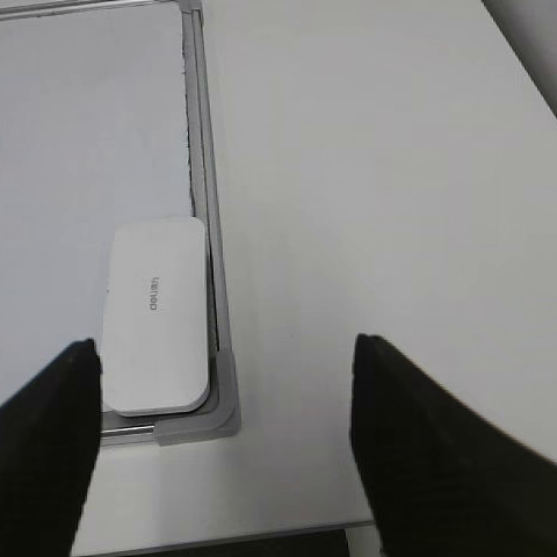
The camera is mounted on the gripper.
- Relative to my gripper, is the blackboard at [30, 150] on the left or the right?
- Left.
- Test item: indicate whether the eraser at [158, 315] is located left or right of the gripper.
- Left.
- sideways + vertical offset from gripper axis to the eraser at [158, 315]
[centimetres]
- Left: 3.4 cm, down: 9.2 cm.
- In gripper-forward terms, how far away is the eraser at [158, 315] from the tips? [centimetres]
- About 18.4 cm.
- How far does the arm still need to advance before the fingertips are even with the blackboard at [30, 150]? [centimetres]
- About 36.3 cm.
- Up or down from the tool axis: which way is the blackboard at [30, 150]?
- Down.
